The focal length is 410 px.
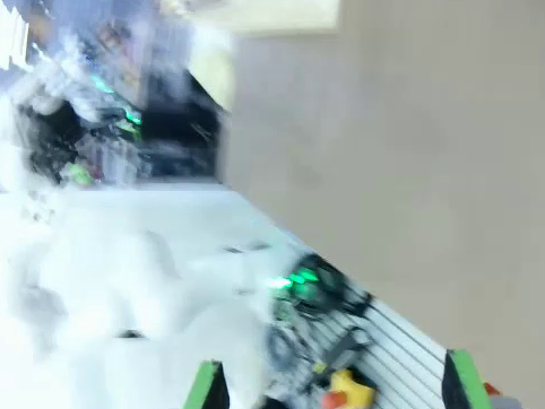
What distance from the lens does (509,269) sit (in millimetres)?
366

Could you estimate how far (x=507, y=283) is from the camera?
368 mm

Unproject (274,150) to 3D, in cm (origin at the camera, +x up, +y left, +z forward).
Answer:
(10.0, -0.2, 75.6)

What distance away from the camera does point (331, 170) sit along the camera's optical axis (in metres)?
0.617

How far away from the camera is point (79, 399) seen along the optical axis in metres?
1.707

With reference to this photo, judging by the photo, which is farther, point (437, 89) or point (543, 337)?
point (437, 89)

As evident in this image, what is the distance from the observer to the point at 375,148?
0.533 m

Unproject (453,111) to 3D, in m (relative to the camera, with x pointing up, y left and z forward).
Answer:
(0.107, -0.200, 0.420)

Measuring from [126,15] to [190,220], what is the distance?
10.465ft

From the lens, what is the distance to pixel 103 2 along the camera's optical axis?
4119 millimetres

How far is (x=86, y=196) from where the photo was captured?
166.0 cm

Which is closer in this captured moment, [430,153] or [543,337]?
[543,337]

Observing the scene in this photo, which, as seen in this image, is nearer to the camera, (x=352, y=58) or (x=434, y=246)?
(x=434, y=246)

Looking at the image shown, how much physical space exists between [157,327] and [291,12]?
1.911 ft

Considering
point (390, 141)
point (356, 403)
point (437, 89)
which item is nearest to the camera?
point (437, 89)

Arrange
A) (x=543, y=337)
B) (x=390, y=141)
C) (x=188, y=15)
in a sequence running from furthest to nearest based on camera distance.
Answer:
(x=188, y=15)
(x=390, y=141)
(x=543, y=337)

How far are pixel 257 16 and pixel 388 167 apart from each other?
11.87 inches

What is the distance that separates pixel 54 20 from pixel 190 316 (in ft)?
15.121

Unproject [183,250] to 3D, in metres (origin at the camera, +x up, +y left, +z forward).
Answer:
(-0.199, 0.396, 1.788)

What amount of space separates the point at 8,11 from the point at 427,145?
4876mm

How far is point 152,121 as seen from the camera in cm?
261.0

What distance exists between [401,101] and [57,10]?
4840mm

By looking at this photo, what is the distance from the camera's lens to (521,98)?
34.6 centimetres
